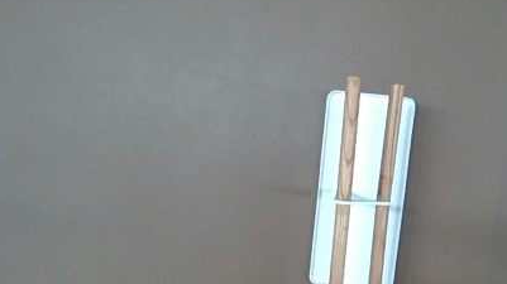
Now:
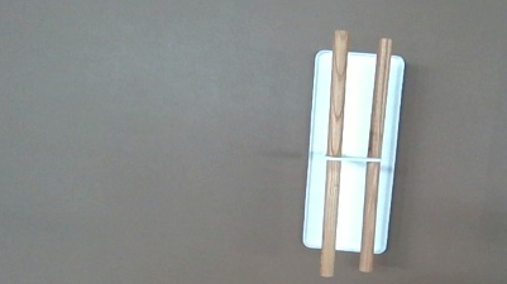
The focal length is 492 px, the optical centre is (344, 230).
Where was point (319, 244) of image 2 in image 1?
[326, 283]
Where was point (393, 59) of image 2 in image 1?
[405, 102]
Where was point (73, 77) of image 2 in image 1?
[87, 110]
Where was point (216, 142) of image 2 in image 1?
[226, 177]
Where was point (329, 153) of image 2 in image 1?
[338, 196]
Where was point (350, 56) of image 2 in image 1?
[362, 99]
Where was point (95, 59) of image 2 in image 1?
[109, 93]
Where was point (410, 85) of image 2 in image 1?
[420, 126]
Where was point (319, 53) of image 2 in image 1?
[330, 93]
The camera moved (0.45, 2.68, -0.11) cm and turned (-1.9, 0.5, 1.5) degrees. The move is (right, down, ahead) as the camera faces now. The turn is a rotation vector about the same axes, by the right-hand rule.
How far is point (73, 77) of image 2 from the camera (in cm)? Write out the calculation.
Same point in image 1: (87, 110)
Lens distortion: small
Corrected for the turn = (87, 110) rotated by (1.9, -0.5, -1.5) degrees = (76, 99)
Parallax in y = 99 - 77 = 22 px
Pixels from centre = 99 - 230 = -131 px
Depth = (focal length * move down - pixels from centre * move ahead) / parallax = (492 * 2.68 - (-131) * (-0.11)) / 22 = (1318.56 - 14.41) / 22 = 1304.15 / 22 = 59.3 cm
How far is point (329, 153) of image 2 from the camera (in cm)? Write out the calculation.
Same point in image 1: (338, 196)
Lens distortion: small
Corrected for the turn = (338, 196) rotated by (1.9, -0.5, -1.5) degrees = (333, 180)
Parallax in y = 180 - 153 = 27 px
Pixels from centre = 180 - 230 = -50 px
Depth = (focal length * move down - pixels from centre * move ahead) / parallax = (492 * 2.68 - (-50) * (-0.11)) / 27 = (1318.56 - 5.5) / 27 = 1313.06 / 27 = 48.6 cm
